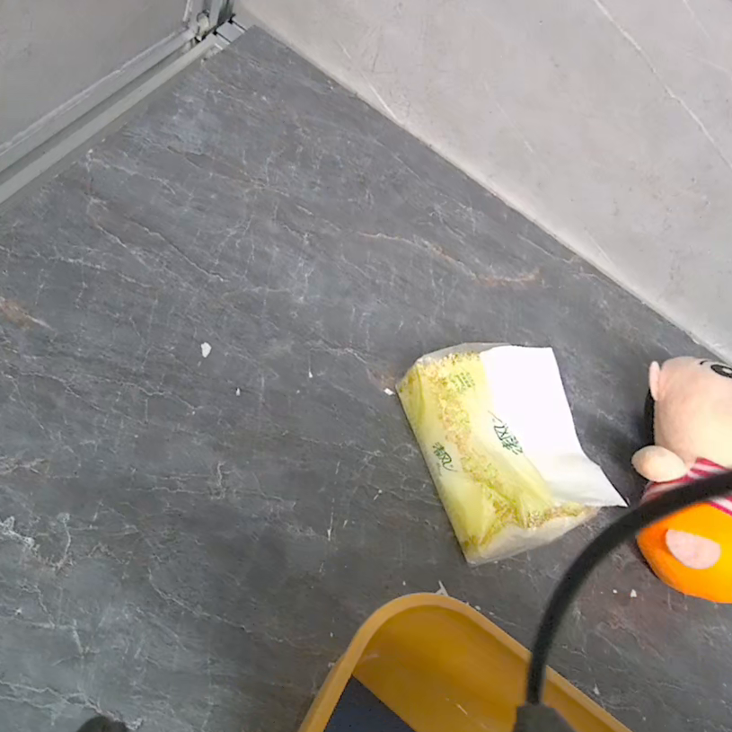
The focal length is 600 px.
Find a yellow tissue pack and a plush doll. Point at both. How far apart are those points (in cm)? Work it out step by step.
Yellow tissue pack: at (517, 481), depth ≈ 36.4 cm
Plush doll: at (727, 421), depth ≈ 42.0 cm
Offset in the image plane ≈ 16.7 cm
Depth offset = 42.0 − 36.4 = 5.6 cm
Distance = √(offset in the image plane² + depth offset²) = √(16.7² + 5.6²) = 17.6 cm
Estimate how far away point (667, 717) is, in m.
0.38
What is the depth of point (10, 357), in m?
0.34
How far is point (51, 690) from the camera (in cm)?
27.6
